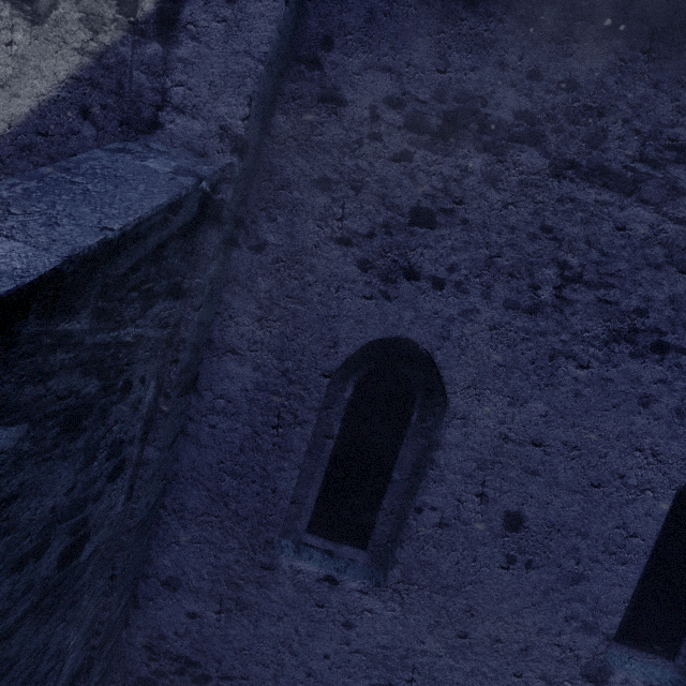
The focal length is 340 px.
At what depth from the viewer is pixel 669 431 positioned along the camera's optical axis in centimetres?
271

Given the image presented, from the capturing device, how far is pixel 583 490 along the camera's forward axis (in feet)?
9.13

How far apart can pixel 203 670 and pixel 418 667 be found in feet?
6.36

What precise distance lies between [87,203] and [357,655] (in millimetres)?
3943

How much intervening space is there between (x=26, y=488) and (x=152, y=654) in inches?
104

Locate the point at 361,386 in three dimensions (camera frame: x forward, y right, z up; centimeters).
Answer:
(303, 17, -38)

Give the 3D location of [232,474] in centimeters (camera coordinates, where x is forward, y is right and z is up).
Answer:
(295, -95, -113)

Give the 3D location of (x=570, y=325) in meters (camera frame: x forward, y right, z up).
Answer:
(2.69, 1.79, 0.14)

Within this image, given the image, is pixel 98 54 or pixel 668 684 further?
pixel 668 684

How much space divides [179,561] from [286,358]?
207 cm

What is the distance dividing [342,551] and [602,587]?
7.15 ft

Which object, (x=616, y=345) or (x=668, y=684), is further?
(x=668, y=684)

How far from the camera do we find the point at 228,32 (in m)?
2.33

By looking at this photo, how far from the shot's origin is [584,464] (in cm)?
277

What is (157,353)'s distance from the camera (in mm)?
2338

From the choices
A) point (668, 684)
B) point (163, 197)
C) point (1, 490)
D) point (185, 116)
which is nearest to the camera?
point (1, 490)

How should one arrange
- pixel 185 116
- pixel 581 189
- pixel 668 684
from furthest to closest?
1. pixel 668 684
2. pixel 581 189
3. pixel 185 116

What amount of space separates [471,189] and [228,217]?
1.86m

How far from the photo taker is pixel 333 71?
2.65 metres

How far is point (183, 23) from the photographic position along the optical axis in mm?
2344

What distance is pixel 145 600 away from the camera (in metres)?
3.09

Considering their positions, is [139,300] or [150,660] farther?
[150,660]

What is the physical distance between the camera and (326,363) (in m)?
2.83
